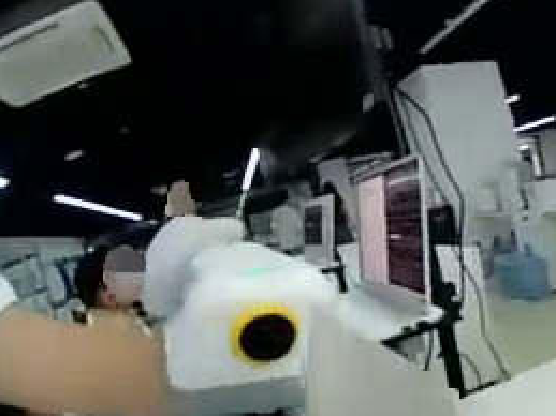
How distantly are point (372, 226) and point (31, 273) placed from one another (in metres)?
5.21

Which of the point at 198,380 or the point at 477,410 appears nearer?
the point at 198,380

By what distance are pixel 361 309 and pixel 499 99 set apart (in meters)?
4.43

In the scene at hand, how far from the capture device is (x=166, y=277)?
18.2 centimetres

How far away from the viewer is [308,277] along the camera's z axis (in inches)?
6.50

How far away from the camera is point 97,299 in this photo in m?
1.48

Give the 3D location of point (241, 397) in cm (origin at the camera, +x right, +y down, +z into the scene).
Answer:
(-1.6, 7.4, 16.8)

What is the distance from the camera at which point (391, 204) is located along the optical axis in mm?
760

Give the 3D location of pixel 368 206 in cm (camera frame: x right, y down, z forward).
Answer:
(17.7, -0.4, 88.3)

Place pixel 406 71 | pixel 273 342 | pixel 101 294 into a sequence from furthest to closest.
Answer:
pixel 406 71
pixel 101 294
pixel 273 342

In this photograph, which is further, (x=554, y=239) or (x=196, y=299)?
(x=554, y=239)

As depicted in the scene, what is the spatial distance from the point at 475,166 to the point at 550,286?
1.56m

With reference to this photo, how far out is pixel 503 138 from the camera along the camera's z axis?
4.28 metres

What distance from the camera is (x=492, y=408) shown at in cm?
52.8

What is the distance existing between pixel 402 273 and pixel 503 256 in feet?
10.34

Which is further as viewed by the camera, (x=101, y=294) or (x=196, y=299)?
(x=101, y=294)

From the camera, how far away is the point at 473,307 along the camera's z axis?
2.08 m

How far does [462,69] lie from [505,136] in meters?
0.88

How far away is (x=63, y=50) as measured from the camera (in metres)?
2.48

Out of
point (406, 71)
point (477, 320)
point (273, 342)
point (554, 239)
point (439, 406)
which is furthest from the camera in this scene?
point (406, 71)

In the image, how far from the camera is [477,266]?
2.09m

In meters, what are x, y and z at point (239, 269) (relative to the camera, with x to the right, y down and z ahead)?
(-0.015, 0.023, 0.170)

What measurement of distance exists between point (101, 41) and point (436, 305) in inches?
104.16
